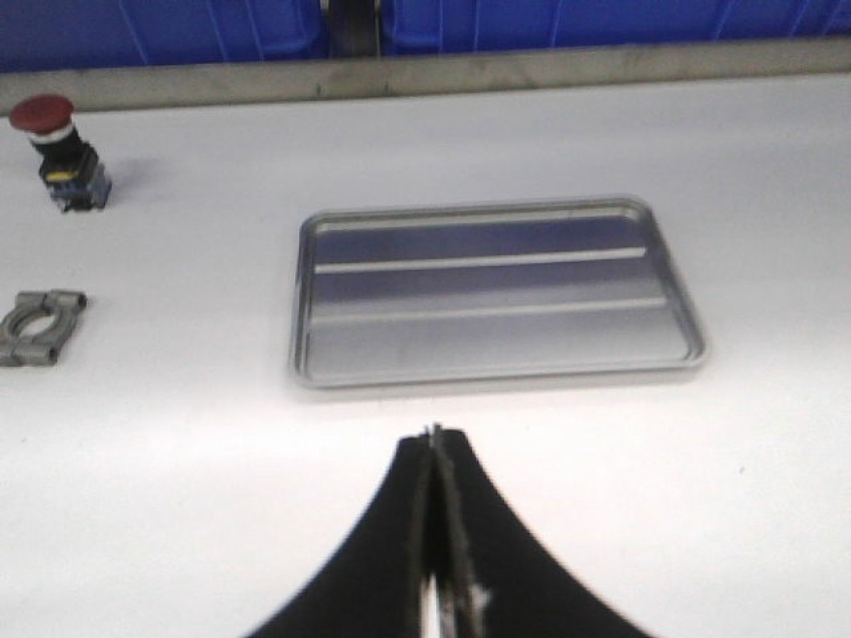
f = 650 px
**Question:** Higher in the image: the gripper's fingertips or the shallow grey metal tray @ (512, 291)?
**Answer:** The shallow grey metal tray @ (512, 291)

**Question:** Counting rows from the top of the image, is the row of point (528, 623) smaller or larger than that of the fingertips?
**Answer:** Larger

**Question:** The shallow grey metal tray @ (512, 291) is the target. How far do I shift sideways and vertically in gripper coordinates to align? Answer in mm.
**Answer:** 52mm right, then 65mm down

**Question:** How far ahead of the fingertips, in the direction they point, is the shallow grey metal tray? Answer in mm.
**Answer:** Approximately 287mm

